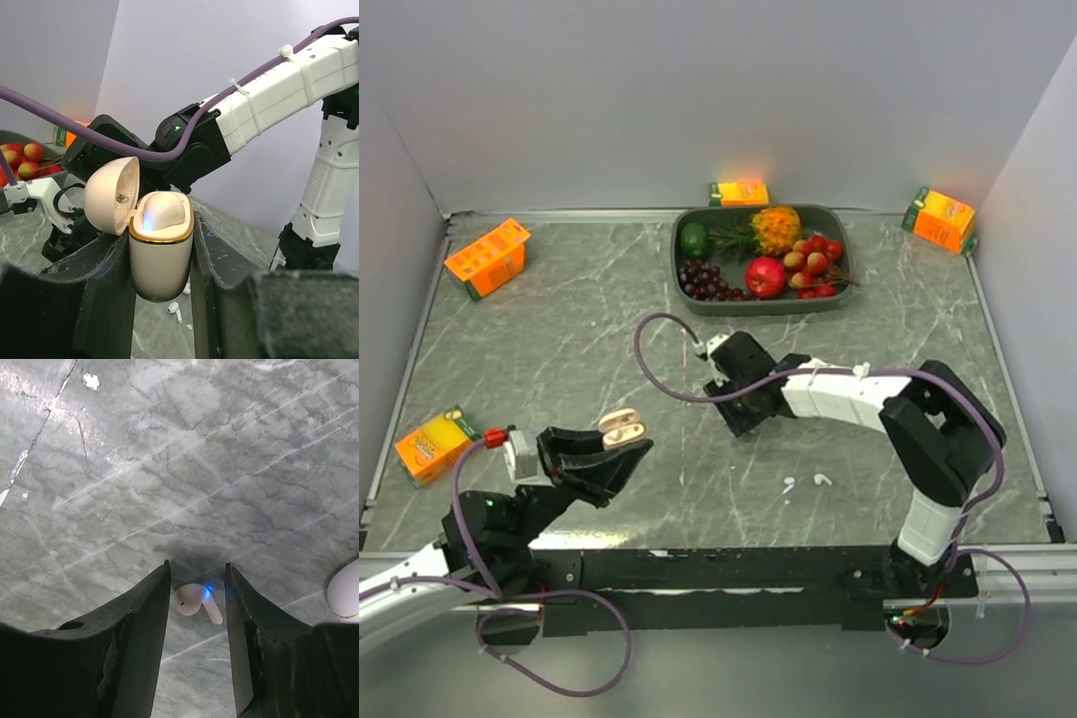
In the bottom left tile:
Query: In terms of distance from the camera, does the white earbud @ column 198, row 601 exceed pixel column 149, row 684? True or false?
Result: true
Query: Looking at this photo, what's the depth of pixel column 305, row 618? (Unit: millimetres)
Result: approximately 156 mm
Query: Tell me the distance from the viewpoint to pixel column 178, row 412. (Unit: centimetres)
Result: approximately 12.2 cm
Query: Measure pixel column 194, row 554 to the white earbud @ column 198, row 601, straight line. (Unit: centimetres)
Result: approximately 2.4 cm
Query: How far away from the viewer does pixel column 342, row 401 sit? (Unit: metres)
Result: approximately 0.113 m
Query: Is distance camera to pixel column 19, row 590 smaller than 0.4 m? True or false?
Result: true
